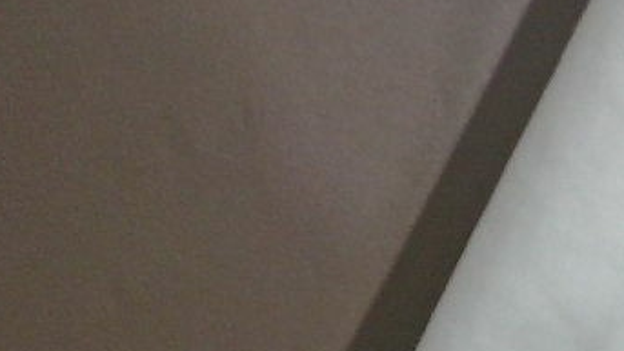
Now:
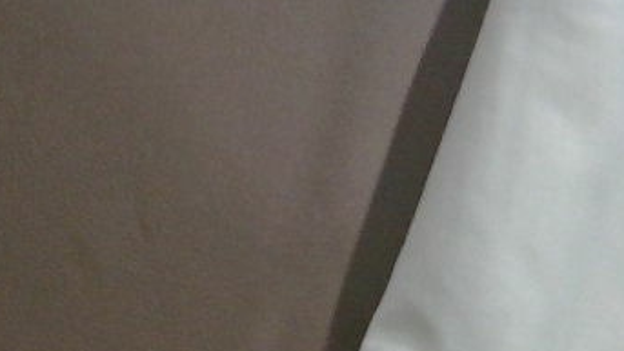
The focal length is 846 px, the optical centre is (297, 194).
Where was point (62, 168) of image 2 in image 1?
[159, 27]
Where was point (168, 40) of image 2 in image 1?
out of view
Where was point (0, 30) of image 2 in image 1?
out of view
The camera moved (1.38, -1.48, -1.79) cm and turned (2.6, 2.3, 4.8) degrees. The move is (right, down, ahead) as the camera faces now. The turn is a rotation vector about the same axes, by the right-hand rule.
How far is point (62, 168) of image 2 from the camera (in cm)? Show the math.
Same point in image 1: (159, 27)
Lens distortion: small
Without the rotation = (159, 27) rotated by (-2.6, -2.3, -4.8) degrees = (113, 79)
Disparity in y = 79 - 168 = -89 px
Pixels from centre = 79 - 194 = -115 px
Depth = (focal length * move down - pixels from centre * move ahead) / disparity = (846 * (-1.48) - (-115) * (-1.79)) / (-89) = (-1252.08 - 205.85) / (-89) = -1457.93 / (-89) = 16.4 cm
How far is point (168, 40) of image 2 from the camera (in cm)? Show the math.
Same point in image 1: out of view, so can't triangulate
Depth ~ 16.7 cm
